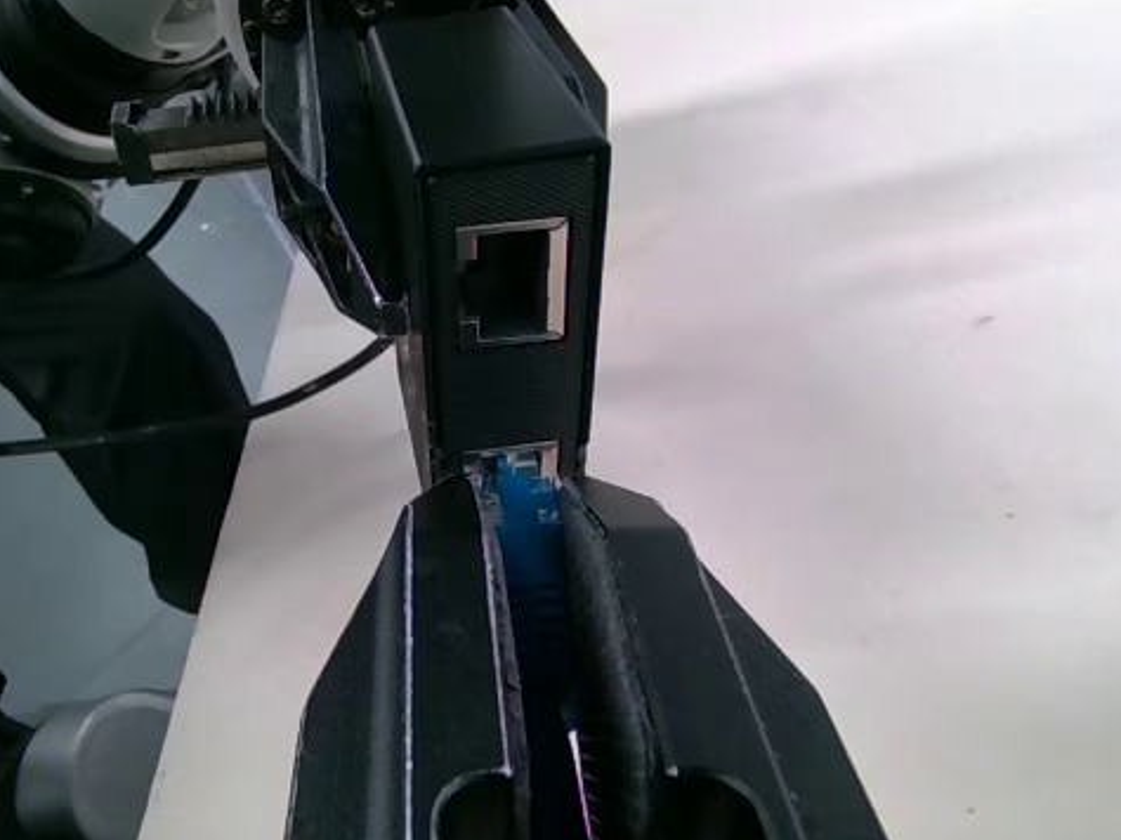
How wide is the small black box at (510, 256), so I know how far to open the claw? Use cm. Roughly 2.1 cm.
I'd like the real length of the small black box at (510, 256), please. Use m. It measures roughly 0.052 m.
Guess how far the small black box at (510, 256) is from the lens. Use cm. Roughly 9.8 cm from the viewpoint.
